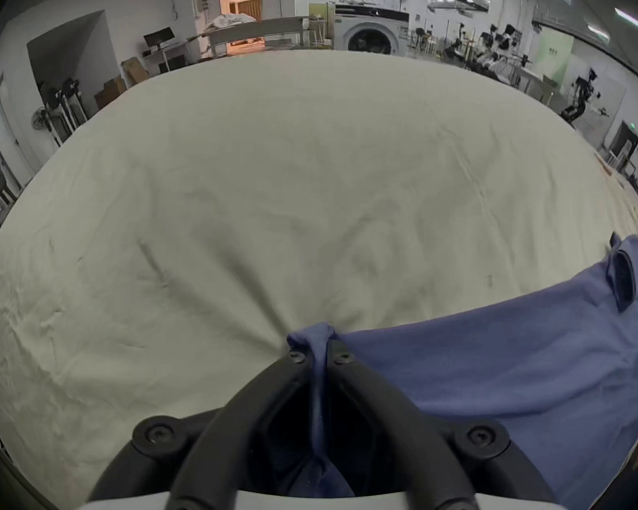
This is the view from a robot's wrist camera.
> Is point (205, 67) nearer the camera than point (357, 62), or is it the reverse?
It's point (357, 62).
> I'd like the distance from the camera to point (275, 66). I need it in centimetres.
The depth is 39.3 centimetres.
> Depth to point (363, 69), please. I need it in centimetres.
About 36.7 centimetres.
